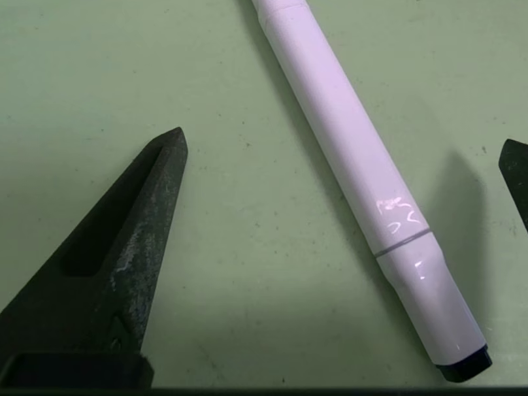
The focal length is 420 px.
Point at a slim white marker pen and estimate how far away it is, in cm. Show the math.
Position in the image: (344, 127)
Edge pixels: (330, 168), (381, 141)
Span in pixels = √((381 - 330)² + (168 - 141)²) = 58 px
Real span ≈ 1.6 cm
Depth = focal length × real span / span in pixels = 420 × 1.6 / 58 = 11.6 cm
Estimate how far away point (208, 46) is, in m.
0.135
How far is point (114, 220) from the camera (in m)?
0.085
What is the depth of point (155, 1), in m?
0.138
